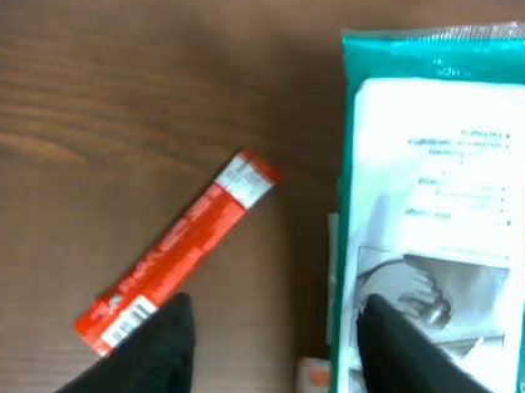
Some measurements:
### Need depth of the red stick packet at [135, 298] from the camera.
about 9.7 inches

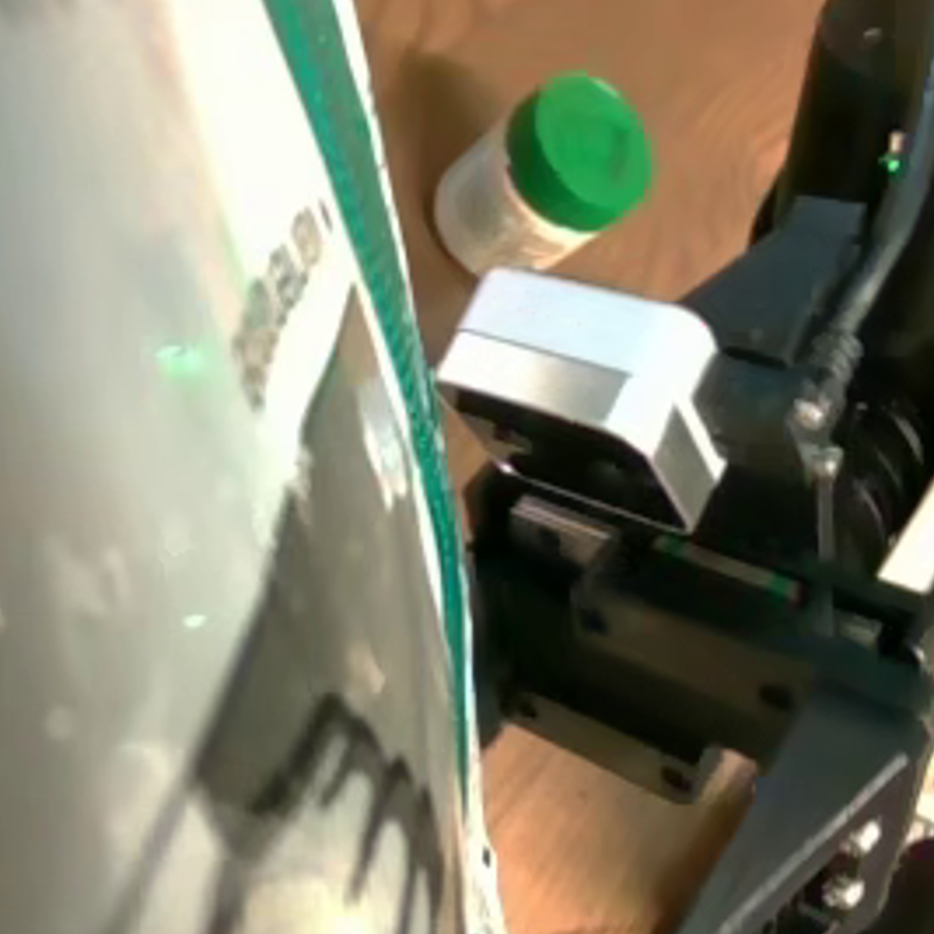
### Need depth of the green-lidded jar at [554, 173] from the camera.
about 19.8 inches

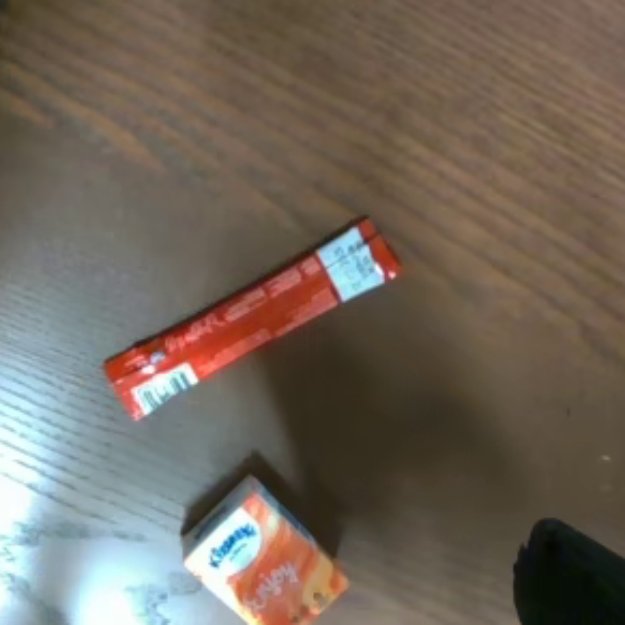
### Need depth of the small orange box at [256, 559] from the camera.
about 14.0 inches

